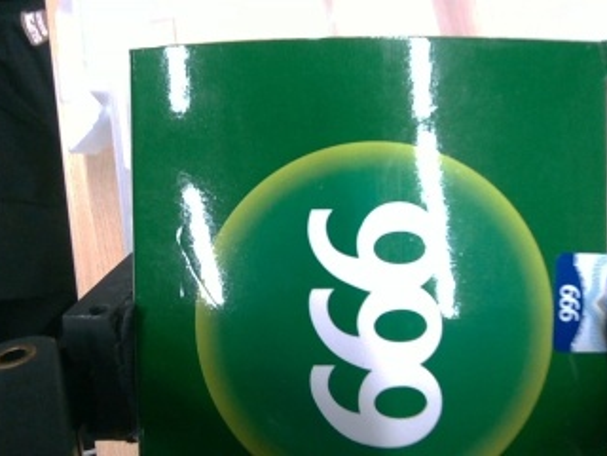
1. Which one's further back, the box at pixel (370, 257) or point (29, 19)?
point (29, 19)
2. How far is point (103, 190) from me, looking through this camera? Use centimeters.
around 22.9 cm
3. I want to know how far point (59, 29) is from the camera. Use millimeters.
around 237 mm
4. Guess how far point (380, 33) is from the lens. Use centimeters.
around 25.2 cm
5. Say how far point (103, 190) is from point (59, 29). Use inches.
around 3.8 in
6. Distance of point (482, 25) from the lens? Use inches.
around 10.2 in
